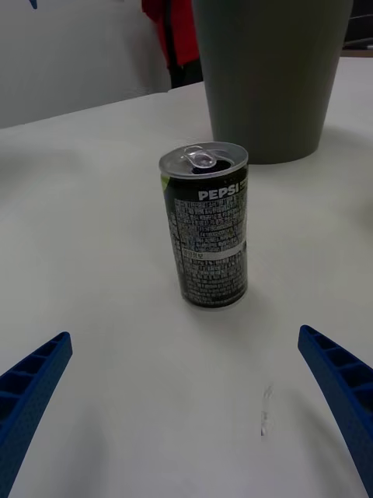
For a two-finger grasp, how wide is the can? In cm, please. Tell me briefly. Answer: Approximately 4.9 cm.
At what distance from the camera does the can appear? In cm, please. Tell me briefly. Answer: About 17.6 cm.
